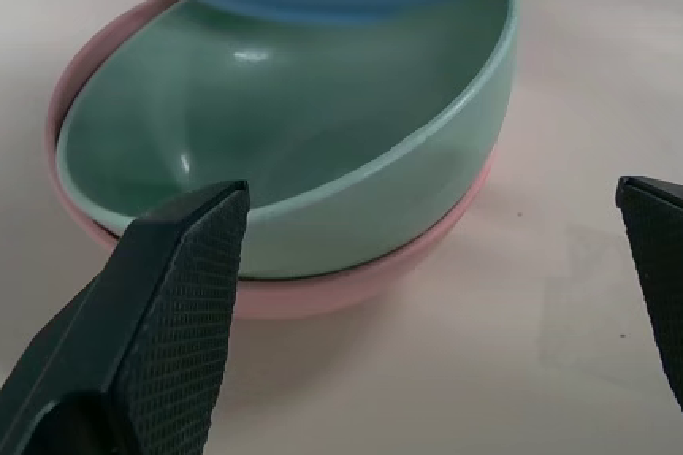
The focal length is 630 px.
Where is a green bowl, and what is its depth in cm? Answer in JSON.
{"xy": [289, 143], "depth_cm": 23.1}
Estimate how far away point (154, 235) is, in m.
0.075
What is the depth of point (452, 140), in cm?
14.0
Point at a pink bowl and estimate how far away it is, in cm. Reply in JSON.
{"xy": [331, 294], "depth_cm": 15.6}
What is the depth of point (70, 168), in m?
0.167
